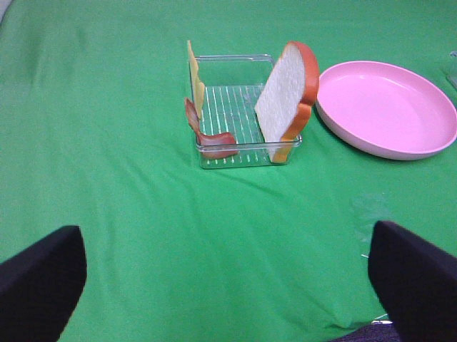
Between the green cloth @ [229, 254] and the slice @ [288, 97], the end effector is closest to the green cloth.
